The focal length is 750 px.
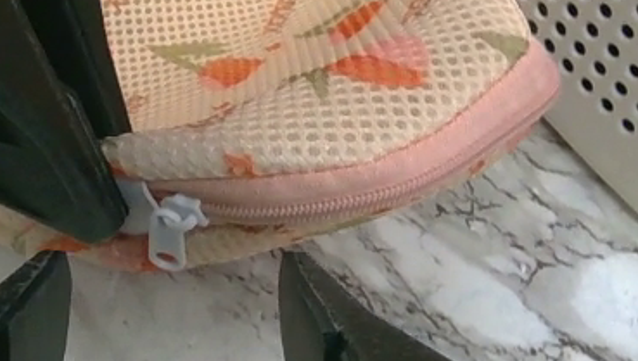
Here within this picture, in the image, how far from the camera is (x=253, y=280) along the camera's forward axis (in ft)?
0.902

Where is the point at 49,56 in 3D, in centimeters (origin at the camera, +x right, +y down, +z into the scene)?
(-4.7, -2.2, 12.5)

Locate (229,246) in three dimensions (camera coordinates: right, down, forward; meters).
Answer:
(-0.019, 0.013, 0.153)

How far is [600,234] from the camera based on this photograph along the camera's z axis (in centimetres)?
30.9

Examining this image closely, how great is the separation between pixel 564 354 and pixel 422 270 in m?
0.057

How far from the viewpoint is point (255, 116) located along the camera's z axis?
14.7cm

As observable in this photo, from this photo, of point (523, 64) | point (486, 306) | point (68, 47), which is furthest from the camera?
point (486, 306)

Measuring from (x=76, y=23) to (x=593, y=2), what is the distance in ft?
0.669

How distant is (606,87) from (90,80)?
0.691 feet

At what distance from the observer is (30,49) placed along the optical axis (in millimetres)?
109

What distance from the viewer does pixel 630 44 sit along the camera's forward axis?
268 millimetres

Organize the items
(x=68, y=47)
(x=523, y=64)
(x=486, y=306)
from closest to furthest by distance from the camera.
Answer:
1. (x=68, y=47)
2. (x=523, y=64)
3. (x=486, y=306)

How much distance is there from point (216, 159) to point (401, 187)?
3.5cm

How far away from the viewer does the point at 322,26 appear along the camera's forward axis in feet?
0.723

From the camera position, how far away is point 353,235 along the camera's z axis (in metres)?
0.291

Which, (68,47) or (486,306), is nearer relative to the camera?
(68,47)

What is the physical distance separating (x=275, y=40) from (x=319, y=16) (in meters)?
0.015

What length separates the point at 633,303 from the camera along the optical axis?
0.297m

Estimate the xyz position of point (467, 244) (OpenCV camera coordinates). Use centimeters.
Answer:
(5.5, 2.4, 29.8)

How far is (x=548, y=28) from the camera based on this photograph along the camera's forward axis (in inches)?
11.67

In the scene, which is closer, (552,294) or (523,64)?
(523,64)

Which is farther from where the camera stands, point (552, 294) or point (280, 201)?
point (552, 294)

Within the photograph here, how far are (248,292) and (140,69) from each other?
91 mm
